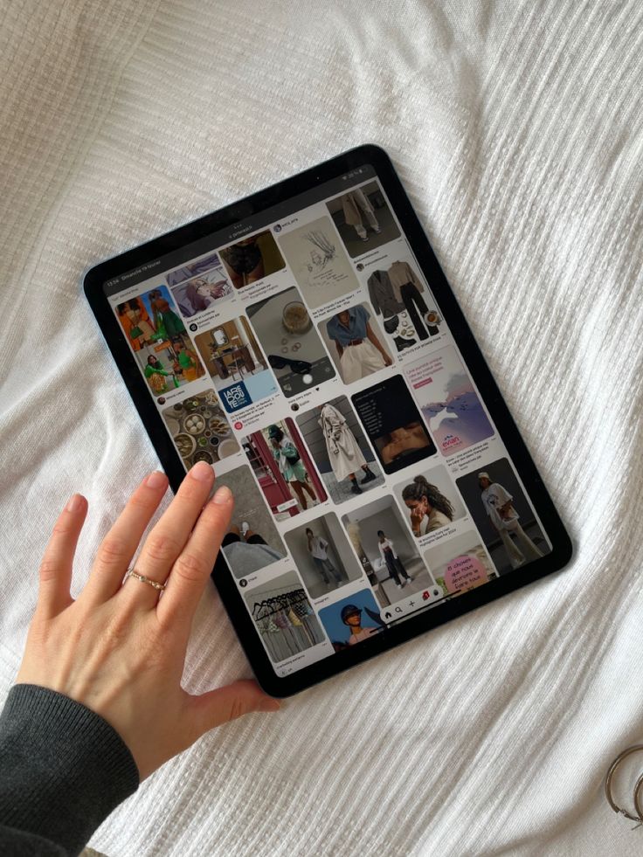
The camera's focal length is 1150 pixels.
Question: how big is the tablet @ (328, 416) lengthwise
Tell me briefly.
Answer: Tip to tip, the tablet @ (328, 416) measures about 24.8 cm.

Question: For my lab report, what is the width of the tablet @ (328, 416)? Tell me briefly.
Answer: The tablet @ (328, 416) is roughly 17.3 cm across.

Question: How far away does the tablet @ (328, 416) sit from the point where this was shot? Tell me briefly.
Answer: The distance from the camera to the tablet @ (328, 416) is 59.1 cm.

